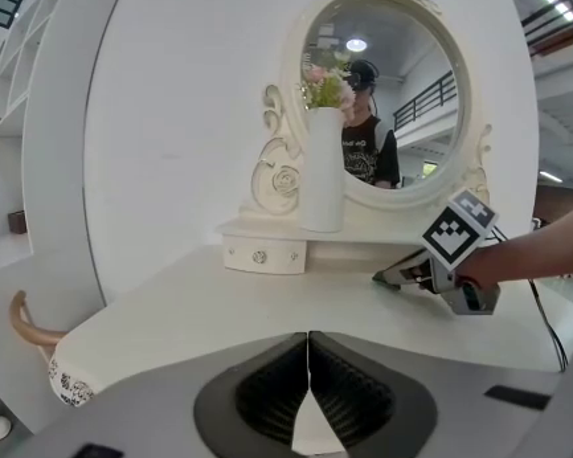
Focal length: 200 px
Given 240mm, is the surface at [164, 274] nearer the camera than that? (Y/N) N
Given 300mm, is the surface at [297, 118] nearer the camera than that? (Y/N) N
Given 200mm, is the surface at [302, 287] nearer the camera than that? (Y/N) N
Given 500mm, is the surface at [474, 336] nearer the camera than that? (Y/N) Y
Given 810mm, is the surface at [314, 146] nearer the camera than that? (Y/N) Y
